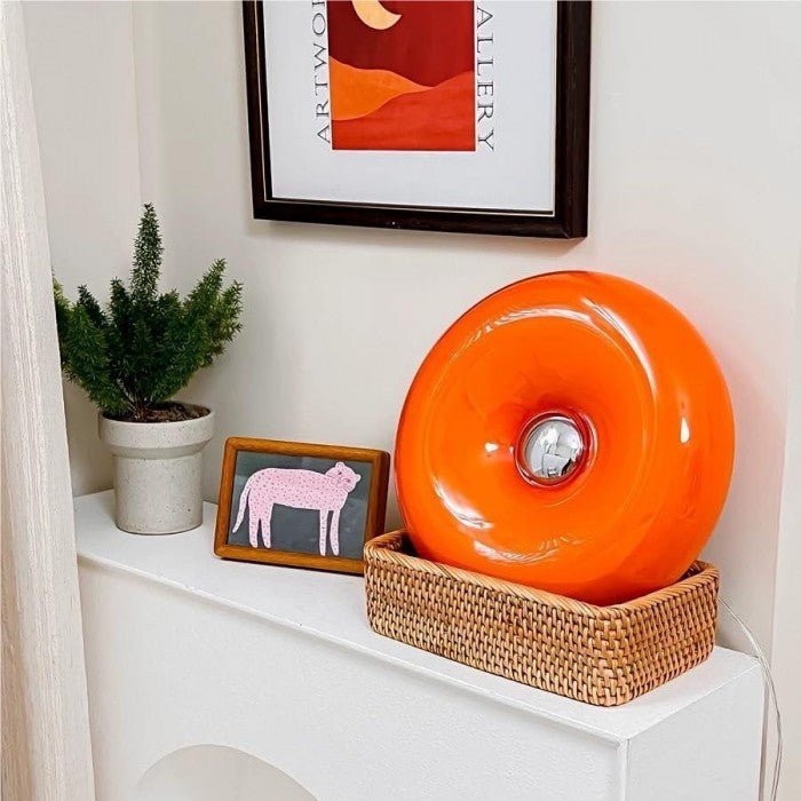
- What's the end-to-end length of the woven rattan basket at pixel x=542, y=627, in centimeters?
- 30 centimeters.
- Which sits in front relative to the camera, the woven rattan basket at pixel x=542, y=627 or the white ceramic pot at pixel x=158, y=473?
- The woven rattan basket.
- the white ceramic pot at pixel x=158, y=473 how wide
Use centimeters.
- 12 centimeters.
- Estimate the camera's range to the orange donut lamp at pixel x=566, y=439. Use centimeters.
- 169 centimeters.
- How wide is the orange donut lamp at pixel x=566, y=439 from the gripper's point of view, in centimeters?
- 29 centimeters.
